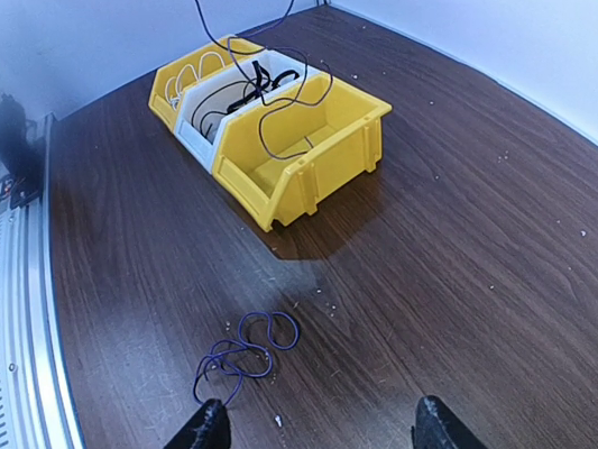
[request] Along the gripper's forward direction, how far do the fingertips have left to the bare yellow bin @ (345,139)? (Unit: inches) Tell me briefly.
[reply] 12.0 inches along the approach axis.
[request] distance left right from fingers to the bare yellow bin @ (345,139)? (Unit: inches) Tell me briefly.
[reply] 1.0 inches right, more or less.
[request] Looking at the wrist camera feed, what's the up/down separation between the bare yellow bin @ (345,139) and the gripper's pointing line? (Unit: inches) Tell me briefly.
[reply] Around 0.3 inches up, I think.
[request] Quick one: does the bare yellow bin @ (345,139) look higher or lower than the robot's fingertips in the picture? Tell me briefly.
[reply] The bare yellow bin @ (345,139) is higher in the picture.
